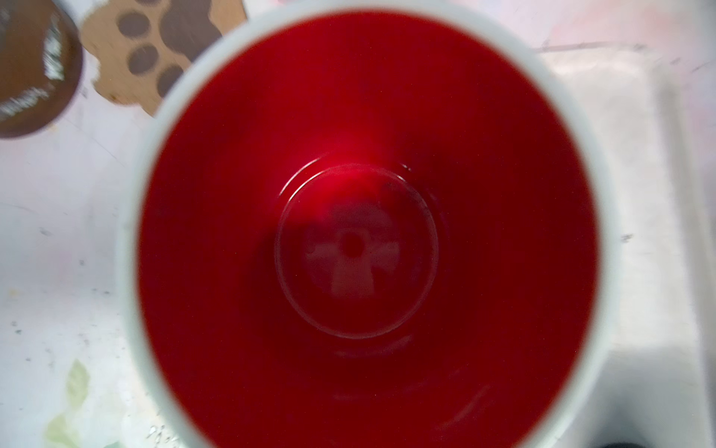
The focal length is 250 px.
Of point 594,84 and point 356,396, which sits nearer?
point 356,396

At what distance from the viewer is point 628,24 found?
19.7 cm

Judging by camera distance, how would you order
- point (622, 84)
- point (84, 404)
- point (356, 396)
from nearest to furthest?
point (356, 396) < point (84, 404) < point (622, 84)

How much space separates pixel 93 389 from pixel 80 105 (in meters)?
0.190

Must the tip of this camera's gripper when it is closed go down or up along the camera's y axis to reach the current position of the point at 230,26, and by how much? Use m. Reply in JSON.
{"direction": "up", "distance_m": 0.202}

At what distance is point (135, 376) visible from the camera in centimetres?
17.4

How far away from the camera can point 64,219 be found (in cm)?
17.9

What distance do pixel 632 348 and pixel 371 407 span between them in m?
0.211

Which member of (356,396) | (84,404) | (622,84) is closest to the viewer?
(356,396)

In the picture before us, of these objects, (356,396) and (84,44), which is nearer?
(356,396)

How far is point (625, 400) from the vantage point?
0.177 m

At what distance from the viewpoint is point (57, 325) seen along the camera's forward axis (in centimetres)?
17.5

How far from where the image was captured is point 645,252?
0.184m

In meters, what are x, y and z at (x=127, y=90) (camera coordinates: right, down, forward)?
(-0.161, -0.104, 0.183)

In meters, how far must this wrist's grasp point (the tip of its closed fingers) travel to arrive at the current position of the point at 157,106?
0.216

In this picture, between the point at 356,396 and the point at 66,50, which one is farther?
the point at 66,50

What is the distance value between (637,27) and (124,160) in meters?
0.400

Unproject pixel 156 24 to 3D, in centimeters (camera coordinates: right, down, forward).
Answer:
(-14.2, -15.0, 18.5)

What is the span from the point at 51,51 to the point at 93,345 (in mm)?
197

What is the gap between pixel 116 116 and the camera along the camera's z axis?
0.604ft

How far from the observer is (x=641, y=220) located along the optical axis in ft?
0.610

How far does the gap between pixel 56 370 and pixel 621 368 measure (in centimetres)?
39.8

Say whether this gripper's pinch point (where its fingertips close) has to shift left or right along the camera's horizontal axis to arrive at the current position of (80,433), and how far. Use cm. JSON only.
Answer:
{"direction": "left", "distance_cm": 18.4}

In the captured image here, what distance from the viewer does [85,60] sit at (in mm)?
186

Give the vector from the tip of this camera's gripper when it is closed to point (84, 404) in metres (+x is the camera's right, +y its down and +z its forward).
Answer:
(-0.182, 0.053, 0.079)

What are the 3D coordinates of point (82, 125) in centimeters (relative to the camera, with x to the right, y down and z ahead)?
(-19.4, -8.1, 18.3)

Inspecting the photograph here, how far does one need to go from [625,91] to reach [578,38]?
52 mm
